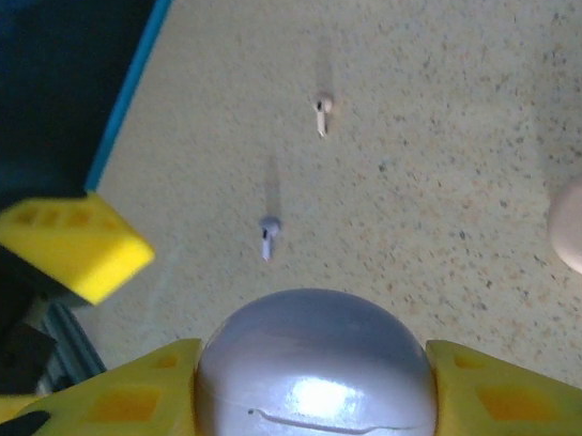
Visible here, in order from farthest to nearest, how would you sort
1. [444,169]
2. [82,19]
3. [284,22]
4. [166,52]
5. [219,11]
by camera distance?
[82,19] > [166,52] > [219,11] > [284,22] > [444,169]

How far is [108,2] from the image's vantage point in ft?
2.053

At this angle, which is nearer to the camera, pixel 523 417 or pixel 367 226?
pixel 523 417

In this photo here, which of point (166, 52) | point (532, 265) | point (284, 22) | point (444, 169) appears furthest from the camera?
point (166, 52)

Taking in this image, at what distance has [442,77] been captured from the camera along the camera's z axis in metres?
0.255

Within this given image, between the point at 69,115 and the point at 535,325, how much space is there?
664mm

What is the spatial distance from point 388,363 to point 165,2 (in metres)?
0.718

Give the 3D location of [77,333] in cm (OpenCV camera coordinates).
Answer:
(-26.2, 14.3, 52.8)

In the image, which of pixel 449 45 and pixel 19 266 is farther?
pixel 449 45

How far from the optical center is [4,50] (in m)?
0.568

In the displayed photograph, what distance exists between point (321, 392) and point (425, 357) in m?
0.023

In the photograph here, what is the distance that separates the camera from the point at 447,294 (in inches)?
8.67

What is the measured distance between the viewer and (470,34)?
9.79 inches

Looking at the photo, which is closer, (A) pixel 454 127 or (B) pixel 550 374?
(B) pixel 550 374

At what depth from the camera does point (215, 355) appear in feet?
0.254

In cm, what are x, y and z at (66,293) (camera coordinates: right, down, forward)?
(-9.3, 3.1, 17.9)

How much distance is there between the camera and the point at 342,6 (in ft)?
1.106

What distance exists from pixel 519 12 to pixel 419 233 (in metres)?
0.139

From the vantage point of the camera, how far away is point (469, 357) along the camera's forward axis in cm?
8.0

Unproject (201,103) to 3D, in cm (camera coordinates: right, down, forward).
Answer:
(-9.7, -12.5, 45.8)

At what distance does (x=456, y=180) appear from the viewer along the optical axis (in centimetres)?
23.3

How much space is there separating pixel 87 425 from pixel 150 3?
72.9cm

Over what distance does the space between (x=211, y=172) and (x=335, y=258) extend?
182 mm
